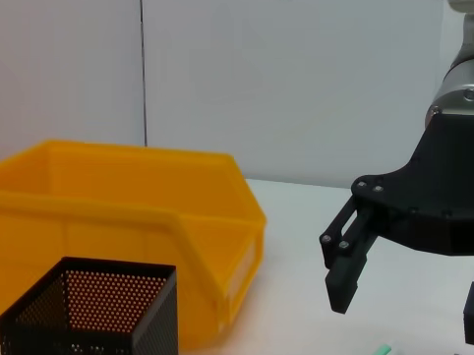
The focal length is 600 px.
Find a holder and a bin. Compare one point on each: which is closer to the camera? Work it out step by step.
Holder: at (88, 316), depth ≈ 36.8 cm
Bin: at (107, 207), depth ≈ 41.4 cm
Compare the depths: 36.8 < 41.4
Closer to the camera: holder
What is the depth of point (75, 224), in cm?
42.6
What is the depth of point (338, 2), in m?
0.757
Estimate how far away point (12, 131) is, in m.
0.585
